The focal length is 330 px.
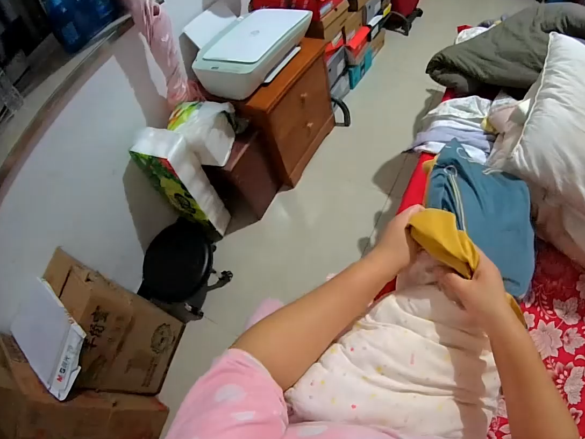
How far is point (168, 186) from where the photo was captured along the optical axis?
114.0 cm

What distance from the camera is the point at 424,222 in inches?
16.06

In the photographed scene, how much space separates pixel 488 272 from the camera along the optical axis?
36.2 cm

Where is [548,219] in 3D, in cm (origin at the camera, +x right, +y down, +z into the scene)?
(55.3, -0.8, 56.4)

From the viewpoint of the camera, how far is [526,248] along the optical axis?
1.636ft

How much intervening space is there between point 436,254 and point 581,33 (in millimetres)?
937

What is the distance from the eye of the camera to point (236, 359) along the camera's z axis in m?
0.357

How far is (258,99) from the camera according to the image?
112.1cm

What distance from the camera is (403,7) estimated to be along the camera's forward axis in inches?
70.28

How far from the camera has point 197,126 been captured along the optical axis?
100.6 cm

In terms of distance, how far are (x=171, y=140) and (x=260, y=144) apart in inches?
14.36

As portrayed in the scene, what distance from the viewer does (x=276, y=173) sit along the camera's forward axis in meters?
1.361

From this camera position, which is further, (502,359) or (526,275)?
(526,275)

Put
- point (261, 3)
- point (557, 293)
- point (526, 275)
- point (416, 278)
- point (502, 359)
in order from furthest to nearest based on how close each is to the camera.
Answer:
1. point (261, 3)
2. point (557, 293)
3. point (526, 275)
4. point (416, 278)
5. point (502, 359)

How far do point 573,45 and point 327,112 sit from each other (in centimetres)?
111.7

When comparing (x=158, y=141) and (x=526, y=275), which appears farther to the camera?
(x=158, y=141)

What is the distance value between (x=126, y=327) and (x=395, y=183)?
1199 millimetres

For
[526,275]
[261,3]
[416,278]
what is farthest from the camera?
[261,3]

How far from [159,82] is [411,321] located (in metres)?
1.083

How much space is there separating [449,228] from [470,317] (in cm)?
12.1

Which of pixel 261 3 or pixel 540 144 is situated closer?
pixel 540 144

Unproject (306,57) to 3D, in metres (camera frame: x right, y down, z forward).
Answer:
(0.025, -0.619, 1.166)

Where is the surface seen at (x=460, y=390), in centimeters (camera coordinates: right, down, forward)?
(23.9, 25.8, 39.8)
